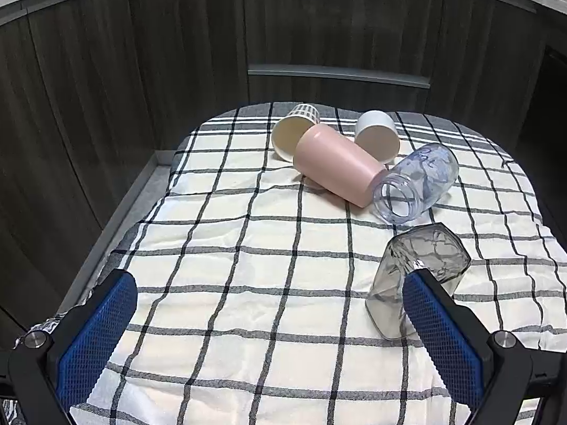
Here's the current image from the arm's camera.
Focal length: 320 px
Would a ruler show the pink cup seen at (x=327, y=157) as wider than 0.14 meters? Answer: No.
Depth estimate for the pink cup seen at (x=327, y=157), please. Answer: 0.388 meters.
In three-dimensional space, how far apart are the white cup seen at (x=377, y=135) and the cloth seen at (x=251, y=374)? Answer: 0.346 meters.
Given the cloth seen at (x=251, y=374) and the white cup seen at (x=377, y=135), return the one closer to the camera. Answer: The cloth.
